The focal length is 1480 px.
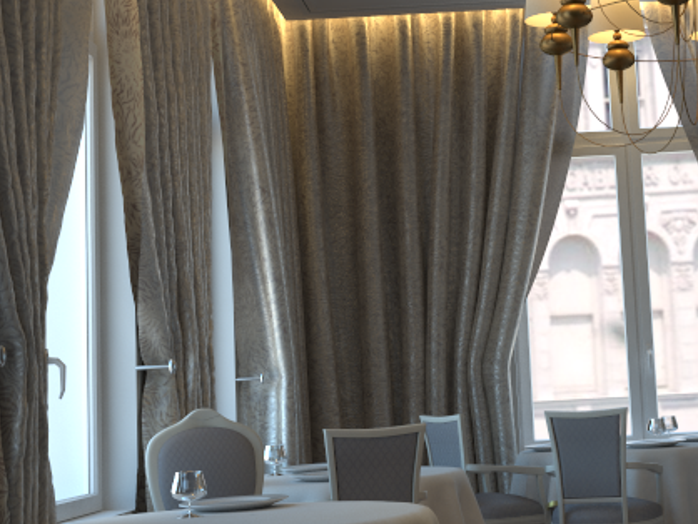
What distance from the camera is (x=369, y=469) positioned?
6.76 m

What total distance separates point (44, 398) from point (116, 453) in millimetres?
2184

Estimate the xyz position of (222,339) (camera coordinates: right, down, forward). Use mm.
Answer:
(-806, 498, 9837)

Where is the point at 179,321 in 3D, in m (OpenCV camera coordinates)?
(-0.83, 0.29, 7.58)

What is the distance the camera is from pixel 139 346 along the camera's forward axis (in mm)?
7460

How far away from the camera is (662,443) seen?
9042mm

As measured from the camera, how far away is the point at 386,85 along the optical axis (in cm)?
1120

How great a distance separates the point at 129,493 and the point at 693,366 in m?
11.1

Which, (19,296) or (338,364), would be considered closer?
(19,296)

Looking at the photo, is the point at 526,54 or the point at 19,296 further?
the point at 526,54

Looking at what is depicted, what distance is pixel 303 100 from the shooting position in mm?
11063

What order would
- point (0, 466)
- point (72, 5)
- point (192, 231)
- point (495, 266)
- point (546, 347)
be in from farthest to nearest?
point (546, 347)
point (495, 266)
point (192, 231)
point (72, 5)
point (0, 466)

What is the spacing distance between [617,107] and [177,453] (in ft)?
19.1

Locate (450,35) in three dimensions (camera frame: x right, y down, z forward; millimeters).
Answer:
(751, -1691, 10993)

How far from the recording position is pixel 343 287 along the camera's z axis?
1112cm

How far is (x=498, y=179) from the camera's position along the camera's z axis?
1078cm

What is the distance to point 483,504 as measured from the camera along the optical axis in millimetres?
9102

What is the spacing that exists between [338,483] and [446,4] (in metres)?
4.99

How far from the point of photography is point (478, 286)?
1095 cm

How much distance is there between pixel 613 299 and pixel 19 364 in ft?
42.7

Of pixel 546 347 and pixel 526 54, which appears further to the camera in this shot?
pixel 546 347

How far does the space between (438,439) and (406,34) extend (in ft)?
10.9

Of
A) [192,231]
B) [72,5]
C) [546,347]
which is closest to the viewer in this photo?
[72,5]
